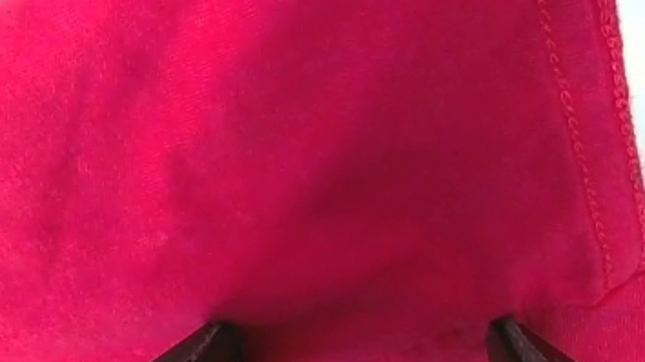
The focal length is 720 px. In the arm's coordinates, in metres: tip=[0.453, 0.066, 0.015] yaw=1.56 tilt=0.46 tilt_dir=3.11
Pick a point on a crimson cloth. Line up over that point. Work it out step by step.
Crimson cloth: pixel (314, 110)
Spot straight below the gripper: (361, 333)
Gap right in the picture: about -0.009 m
Gap up in the picture: about 0.048 m
Picture right, in the arm's axes = (cos(yaw), sin(yaw)) = (cos(1.56), sin(1.56)) = (0.011, 1.000)
Picture up, in the arm's axes = (-sin(yaw), cos(yaw)) = (-1.000, 0.011)
Move = gap right * picture right + gap up * picture up = -0.009 * (0.011, 1.000) + 0.048 * (-1.000, 0.011) = (-0.048, -0.008) m
New position = tip + move = (0.453, 0.066) + (-0.048, -0.008) = (0.405, 0.058) m
Distance to move = sqrt((-0.048)^2 + (-0.008)^2) = 0.049 m
Already lined up (within 0.02 m)? 0.049 >= 0.02, so no
